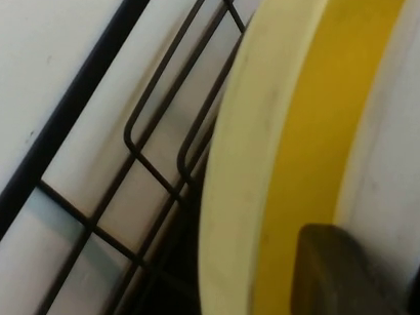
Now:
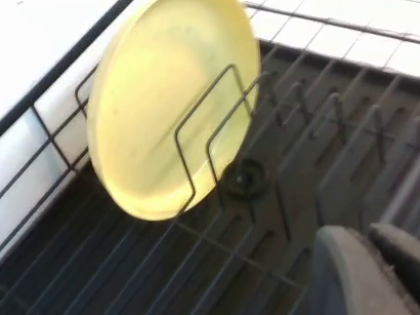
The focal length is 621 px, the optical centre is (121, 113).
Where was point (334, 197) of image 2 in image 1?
out of view
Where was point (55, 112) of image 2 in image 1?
[90, 174]
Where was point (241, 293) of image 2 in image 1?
out of view
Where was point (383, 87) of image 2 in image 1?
out of view
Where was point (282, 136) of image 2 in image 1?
out of view
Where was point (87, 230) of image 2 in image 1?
out of view
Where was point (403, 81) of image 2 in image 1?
out of view
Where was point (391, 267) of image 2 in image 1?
on the gripper
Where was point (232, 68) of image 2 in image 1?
out of view
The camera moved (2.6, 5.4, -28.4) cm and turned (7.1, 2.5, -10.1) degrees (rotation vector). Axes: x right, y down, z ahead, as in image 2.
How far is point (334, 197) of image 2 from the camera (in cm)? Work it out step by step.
In image 1: out of view, so can't triangulate
Estimated depth: about 47.9 cm
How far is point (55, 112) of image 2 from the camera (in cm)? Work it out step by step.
In image 1: (90, 174)
Lens distortion: small
With the camera's turn undone = (90, 174) rotated by (-7.1, -2.5, 10.1) degrees = (45, 244)
Disparity in y = 244 - 112 = 132 px
Pixels from centre = 244 - 113 = 131 px
Depth = (focal length * move down - pixels from centre * move ahead) / disparity = (621 * 5.4 - 131 * (-28.4)) / 132 = (3353.4 - (-3720.4)) / 132 = 7073.8 / 132 = 53.6 cm
